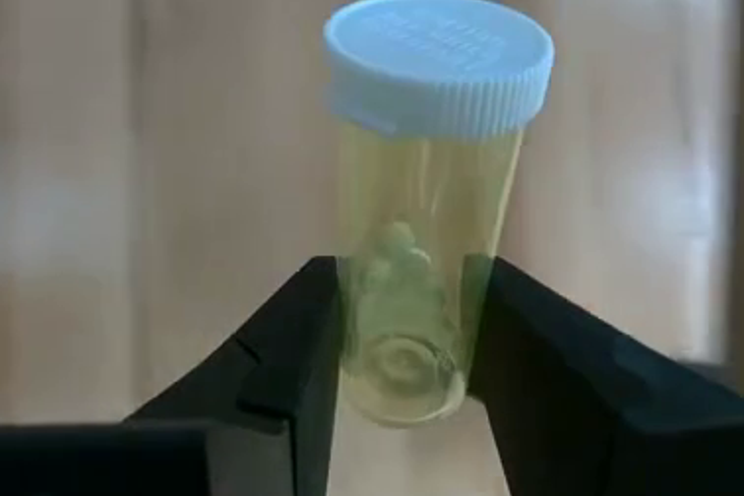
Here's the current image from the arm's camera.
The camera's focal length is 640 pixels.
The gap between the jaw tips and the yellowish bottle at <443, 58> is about 5.1cm.
